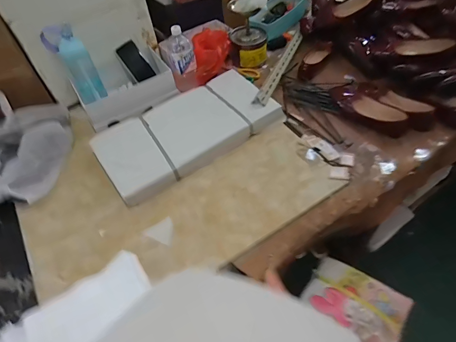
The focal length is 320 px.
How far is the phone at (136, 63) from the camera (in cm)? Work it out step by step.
Edges: (122, 44), (147, 79)
True size parallel to the image plane ≈ 15.3 cm
Apparent size = √((147 - 122)² + (79 - 44)²) = 43 px
Depth = focal length · true size / apparent size = 320 · 15.3 / 43 = 113.9 cm
